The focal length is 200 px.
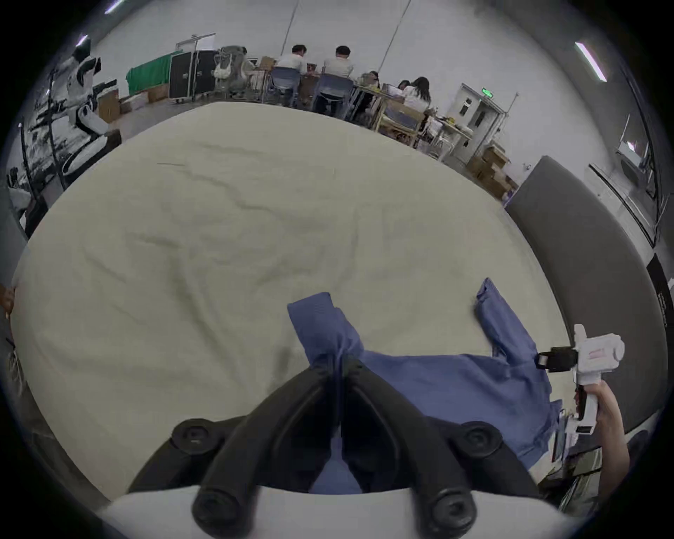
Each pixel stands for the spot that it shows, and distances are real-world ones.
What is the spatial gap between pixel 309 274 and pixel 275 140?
1.548 feet

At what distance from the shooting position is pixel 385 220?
378mm

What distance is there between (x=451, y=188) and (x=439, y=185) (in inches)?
4.02

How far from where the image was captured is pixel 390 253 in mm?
324

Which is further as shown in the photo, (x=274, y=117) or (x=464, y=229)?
(x=274, y=117)

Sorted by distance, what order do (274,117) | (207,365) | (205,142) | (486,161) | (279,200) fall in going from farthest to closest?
(486,161)
(274,117)
(205,142)
(279,200)
(207,365)

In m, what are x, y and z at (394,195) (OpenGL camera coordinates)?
(0.141, 0.184, -0.458)

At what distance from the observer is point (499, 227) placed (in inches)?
25.26

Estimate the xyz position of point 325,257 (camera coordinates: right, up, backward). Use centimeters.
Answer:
(-1.7, 1.8, -27.8)

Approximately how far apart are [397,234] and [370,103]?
13.324 ft

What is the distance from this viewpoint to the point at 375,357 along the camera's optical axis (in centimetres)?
20.9

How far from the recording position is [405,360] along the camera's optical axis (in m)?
0.216

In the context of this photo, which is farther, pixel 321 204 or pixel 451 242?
pixel 451 242

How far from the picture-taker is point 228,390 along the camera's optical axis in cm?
15.0

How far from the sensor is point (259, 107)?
0.774 m

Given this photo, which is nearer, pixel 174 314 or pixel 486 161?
pixel 174 314

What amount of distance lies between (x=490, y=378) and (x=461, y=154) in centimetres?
694.8

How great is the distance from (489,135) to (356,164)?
21.453 feet

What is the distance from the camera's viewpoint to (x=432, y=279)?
1.051ft

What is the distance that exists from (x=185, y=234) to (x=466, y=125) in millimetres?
6605

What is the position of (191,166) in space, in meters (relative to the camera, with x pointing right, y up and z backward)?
(-0.321, 0.230, -0.325)

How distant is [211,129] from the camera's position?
473 millimetres

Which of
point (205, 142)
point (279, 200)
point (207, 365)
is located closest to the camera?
point (207, 365)
